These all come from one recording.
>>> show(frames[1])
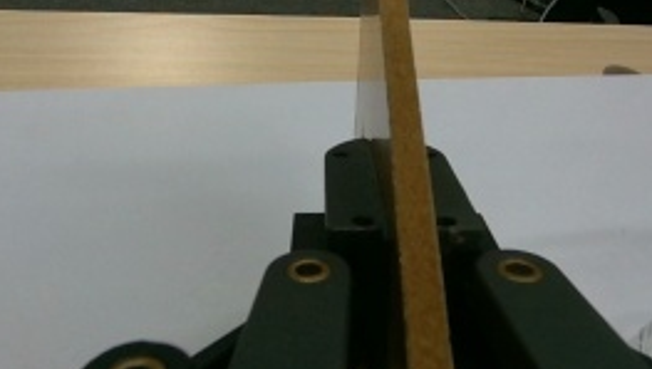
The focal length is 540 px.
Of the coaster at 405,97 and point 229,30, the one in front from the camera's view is the coaster at 405,97.
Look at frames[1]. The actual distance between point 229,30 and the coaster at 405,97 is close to thirteen inches.
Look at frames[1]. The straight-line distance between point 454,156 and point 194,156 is six inches.
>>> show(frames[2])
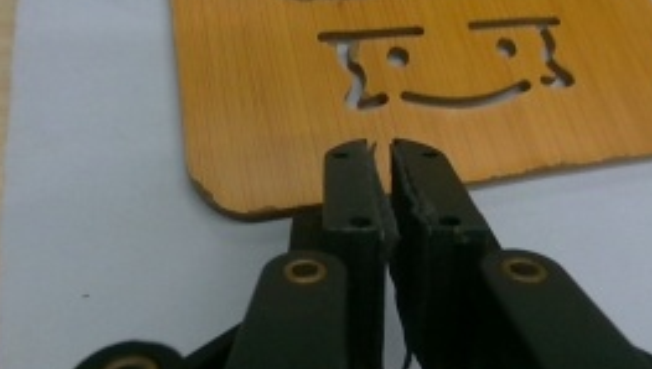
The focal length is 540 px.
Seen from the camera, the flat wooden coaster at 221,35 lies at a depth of five inches.
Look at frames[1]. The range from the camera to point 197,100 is twelve inches.
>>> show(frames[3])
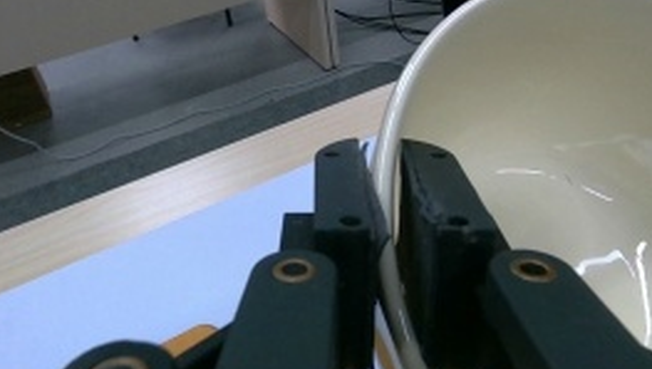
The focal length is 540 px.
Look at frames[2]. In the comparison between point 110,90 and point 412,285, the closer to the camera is point 412,285.
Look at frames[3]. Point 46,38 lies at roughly fifty-seven inches from the camera.
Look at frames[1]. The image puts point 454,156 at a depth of twelve inches.
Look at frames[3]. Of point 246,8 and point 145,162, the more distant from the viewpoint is point 246,8.
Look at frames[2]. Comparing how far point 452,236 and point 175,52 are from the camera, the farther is point 175,52.
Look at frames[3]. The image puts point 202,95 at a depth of seventy-four inches.
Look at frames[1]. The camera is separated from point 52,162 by ten inches.
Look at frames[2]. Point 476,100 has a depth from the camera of five inches.
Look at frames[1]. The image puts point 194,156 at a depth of eleven inches.
